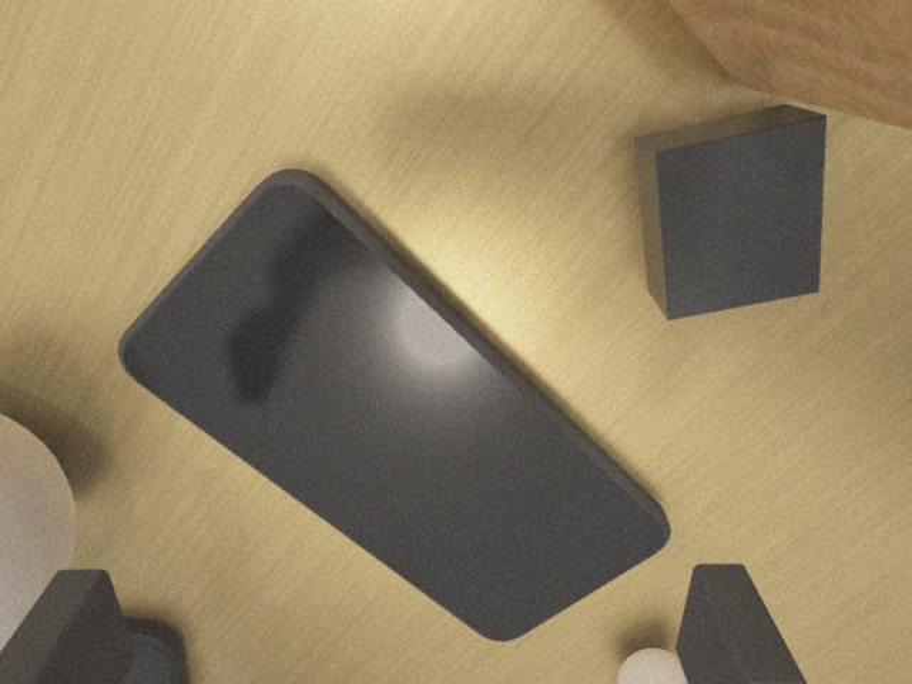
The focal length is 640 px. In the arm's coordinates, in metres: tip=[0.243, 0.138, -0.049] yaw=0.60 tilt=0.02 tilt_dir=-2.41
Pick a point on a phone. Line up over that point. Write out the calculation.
Phone: at (388, 412)
Going straight down, the gripper lands at: (418, 463)
Error right in the picture ≈ -0.007 m
Error up in the picture ≈ 0.016 m
Picture right, in the arm's axes = (cos(yaw), sin(yaw)) = (cos(0.60), sin(0.60)) = (0.825, 0.565)
Picture up, in the arm's axes = (-sin(yaw), cos(yaw)) = (-0.565, 0.825)
Move = error right × picture right + error up × picture up = -0.007 × (0.825, 0.565) + 0.016 × (-0.565, 0.825) = (-0.015, 0.009) m
Target = tip + move = (0.243, 0.138) + (-0.015, 0.009) = (0.228, 0.147) m
Distance to move = √((-0.015)² + 0.009²) = 0.017 m
Lined up to begin with (within 0.02 m)? 0.017 < 0.02, so yes
